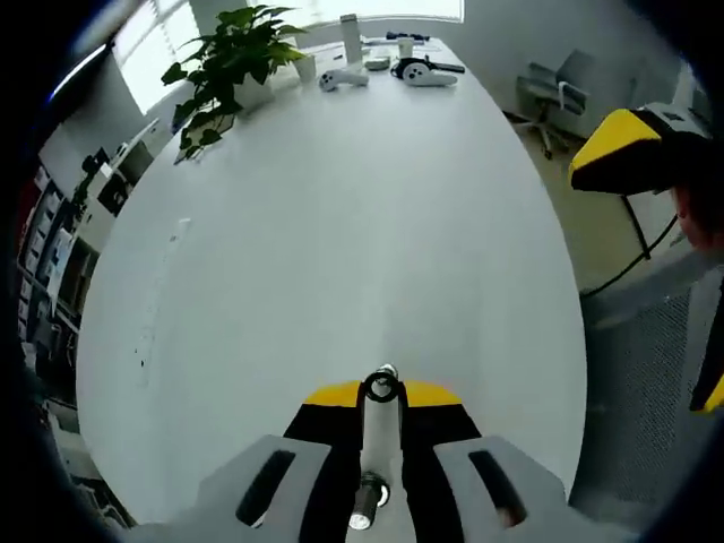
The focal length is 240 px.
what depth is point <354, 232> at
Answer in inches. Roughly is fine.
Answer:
10in.
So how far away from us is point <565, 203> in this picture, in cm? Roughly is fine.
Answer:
118cm.
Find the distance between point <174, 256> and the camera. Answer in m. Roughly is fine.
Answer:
0.29m.
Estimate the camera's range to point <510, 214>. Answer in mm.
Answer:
261mm.
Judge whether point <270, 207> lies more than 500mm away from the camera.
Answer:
No.
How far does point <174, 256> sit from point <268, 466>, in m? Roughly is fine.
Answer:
0.40m.
